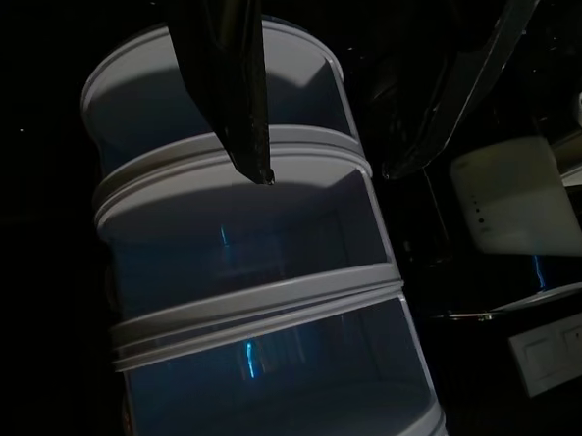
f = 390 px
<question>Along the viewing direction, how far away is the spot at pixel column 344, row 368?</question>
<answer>about 379 mm</answer>
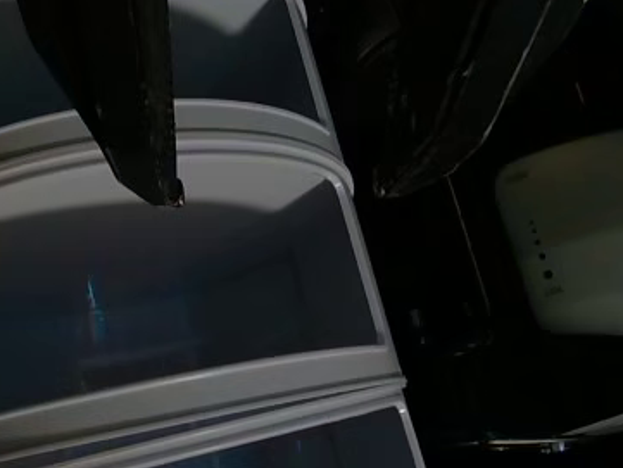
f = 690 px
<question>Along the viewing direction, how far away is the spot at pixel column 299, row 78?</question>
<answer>about 318 mm</answer>
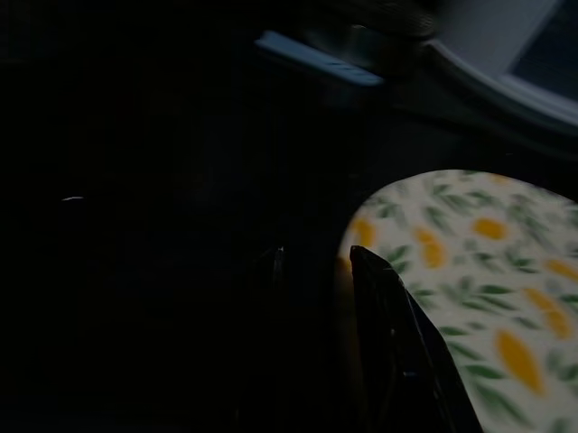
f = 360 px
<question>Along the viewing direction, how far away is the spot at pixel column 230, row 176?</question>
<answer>about 168 mm</answer>
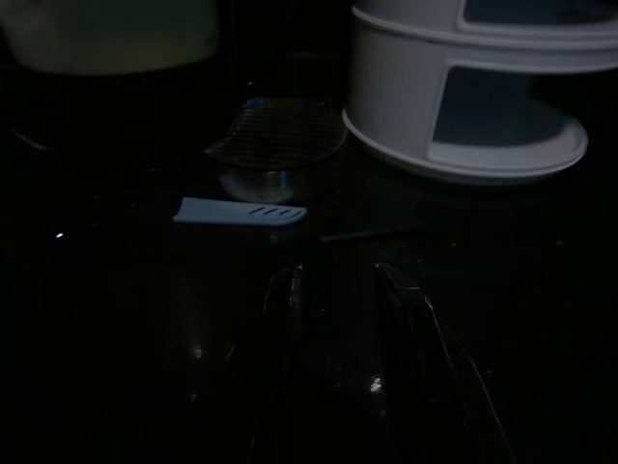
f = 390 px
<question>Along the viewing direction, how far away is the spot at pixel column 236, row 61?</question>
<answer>about 337 mm</answer>
